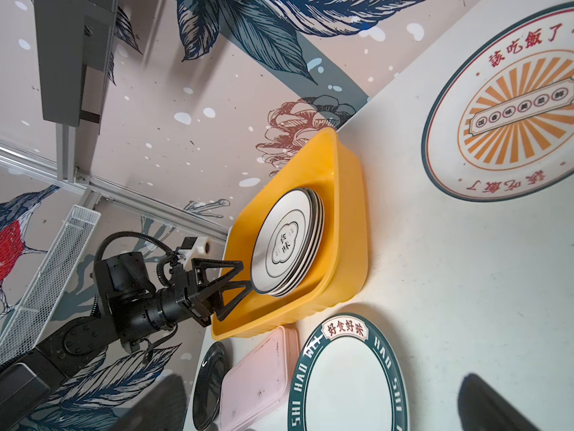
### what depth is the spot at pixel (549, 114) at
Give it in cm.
About 21.6 cm.

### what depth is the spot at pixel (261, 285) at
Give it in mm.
490 mm, roughly.

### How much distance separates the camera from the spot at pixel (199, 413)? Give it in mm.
The depth is 576 mm.

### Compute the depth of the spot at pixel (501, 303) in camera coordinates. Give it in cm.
I'd say 20.3 cm.

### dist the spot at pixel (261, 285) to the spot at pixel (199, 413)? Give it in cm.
roughly 30.1 cm

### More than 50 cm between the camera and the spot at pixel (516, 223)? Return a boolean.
False

